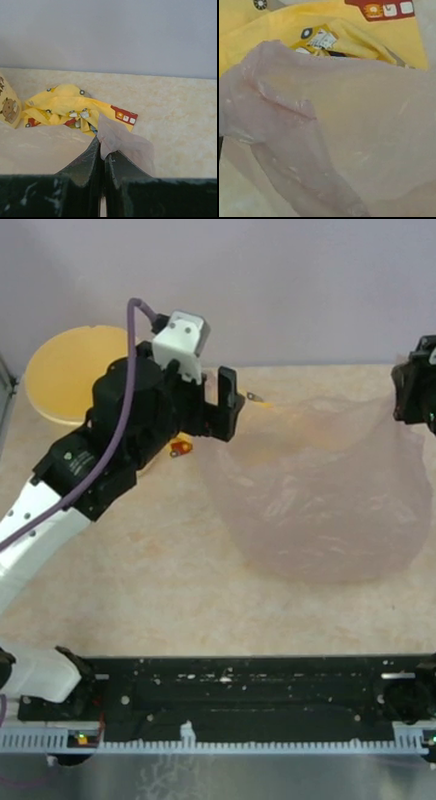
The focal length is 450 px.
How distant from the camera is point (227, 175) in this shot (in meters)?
0.535

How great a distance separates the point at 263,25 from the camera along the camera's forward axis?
1.851 feet

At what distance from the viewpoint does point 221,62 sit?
545mm

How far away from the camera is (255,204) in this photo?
523 millimetres

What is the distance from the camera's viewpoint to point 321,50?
1.723ft

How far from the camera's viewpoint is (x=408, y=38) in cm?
60.5

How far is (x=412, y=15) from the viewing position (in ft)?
2.023

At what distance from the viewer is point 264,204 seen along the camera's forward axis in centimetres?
52.4

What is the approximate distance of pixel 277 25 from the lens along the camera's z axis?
0.569 meters
